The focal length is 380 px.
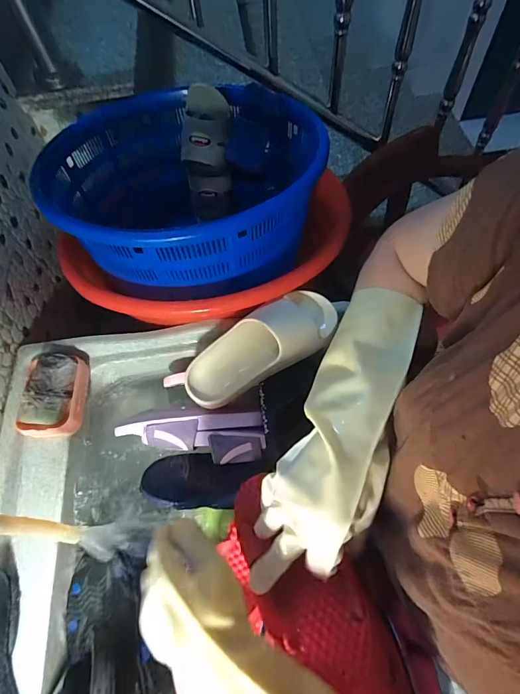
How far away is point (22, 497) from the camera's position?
52.6cm

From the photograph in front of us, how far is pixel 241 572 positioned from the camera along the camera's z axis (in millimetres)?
447

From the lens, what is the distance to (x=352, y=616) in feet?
1.183

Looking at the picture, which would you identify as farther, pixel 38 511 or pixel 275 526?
pixel 38 511

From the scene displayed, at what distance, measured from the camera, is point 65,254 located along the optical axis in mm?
564

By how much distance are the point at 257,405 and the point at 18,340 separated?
404mm

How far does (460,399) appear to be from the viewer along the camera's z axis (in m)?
0.245

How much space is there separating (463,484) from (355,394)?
11.5 cm

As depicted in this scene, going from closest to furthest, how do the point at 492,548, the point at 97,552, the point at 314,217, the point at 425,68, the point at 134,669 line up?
the point at 492,548 → the point at 134,669 → the point at 97,552 → the point at 314,217 → the point at 425,68

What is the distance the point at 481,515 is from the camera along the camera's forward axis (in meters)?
0.223

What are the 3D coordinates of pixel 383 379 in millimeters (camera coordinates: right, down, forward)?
(111, 30, 338)

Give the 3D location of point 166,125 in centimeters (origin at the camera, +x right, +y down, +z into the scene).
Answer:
(-19.1, -45.5, 77.2)

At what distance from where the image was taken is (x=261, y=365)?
554mm

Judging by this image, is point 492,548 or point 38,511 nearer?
point 492,548

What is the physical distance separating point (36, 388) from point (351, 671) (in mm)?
516

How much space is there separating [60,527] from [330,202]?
0.645 meters

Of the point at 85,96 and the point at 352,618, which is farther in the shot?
the point at 85,96

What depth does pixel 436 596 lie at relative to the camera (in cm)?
24.9

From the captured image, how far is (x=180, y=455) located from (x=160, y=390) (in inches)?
6.06

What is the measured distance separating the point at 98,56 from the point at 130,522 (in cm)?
85.3

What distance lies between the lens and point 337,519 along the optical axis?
302mm

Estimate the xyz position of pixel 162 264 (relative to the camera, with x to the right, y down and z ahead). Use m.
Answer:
(-0.141, -0.119, 0.543)

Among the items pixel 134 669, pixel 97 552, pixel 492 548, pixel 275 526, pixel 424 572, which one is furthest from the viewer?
pixel 97 552
